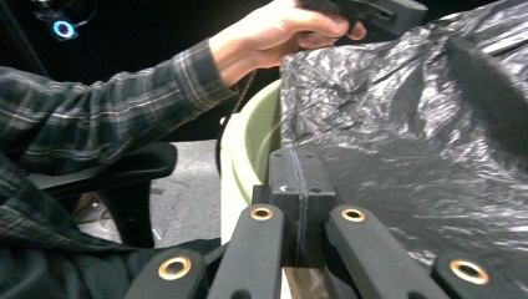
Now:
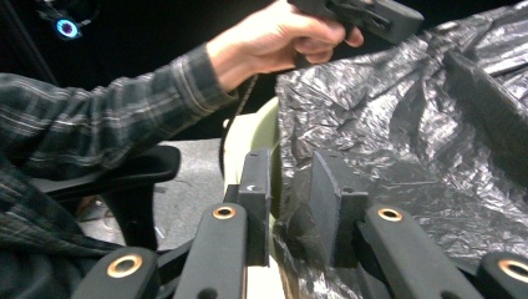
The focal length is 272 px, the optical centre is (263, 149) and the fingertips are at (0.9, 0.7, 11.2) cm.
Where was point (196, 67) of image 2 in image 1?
[197, 61]
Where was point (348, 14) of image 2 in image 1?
[352, 7]
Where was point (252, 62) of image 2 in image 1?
[254, 57]
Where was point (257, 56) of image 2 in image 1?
[259, 51]
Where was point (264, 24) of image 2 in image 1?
[267, 19]
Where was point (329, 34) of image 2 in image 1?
[332, 28]
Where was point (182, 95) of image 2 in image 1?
[183, 89]
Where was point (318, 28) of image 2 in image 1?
[321, 22]
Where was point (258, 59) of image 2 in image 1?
[260, 54]
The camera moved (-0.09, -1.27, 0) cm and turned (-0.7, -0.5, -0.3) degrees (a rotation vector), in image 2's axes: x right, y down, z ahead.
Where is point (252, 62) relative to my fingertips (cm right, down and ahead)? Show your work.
In image 1: (254, 57)
Lens distortion: small
With the camera's turn undone = (254, 57) rotated by (0.7, 0.5, 0.3) degrees = (257, 53)
Shift in y = 53 - 62 = -9 px, too small to triangulate
Depth by eye ≈ 32.7 cm
Right of the camera = (x - centre x) · depth / focal length = (252 - 263) · 32.7 / 272 = -1.3 cm
Down from the camera = (y - centre y) · depth / focal length = (62 - 149) · 32.7 / 272 = -10.5 cm
From the fingertips = (right, down, depth) - fingertips = (-1.3, -10.5, 32.7) - (0.9, 0.7, 11.2) = (-2.2, -11.2, 21.5) cm
Would the fingertips close on that exact spot? no
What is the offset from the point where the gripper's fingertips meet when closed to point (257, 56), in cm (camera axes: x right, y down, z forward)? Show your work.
In image 1: (259, 51)
Lens distortion: small
With the camera's turn undone = (259, 51) rotated by (0.7, 0.5, 0.3) degrees = (262, 47)
Shift in y = 47 - 56 = -9 px, too small to triangulate
Depth by eye ≈ 32.1 cm
Right of the camera = (x - centre x) · depth / focal length = (257 - 263) · 32.1 / 272 = -0.7 cm
Down from the camera = (y - centre y) · depth / focal length = (56 - 149) · 32.1 / 272 = -11.0 cm
From the fingertips = (right, down, depth) - fingertips = (-0.7, -11.0, 32.1) - (0.9, 0.7, 11.2) = (-1.6, -11.7, 20.9) cm
Would the fingertips close on that exact spot? no
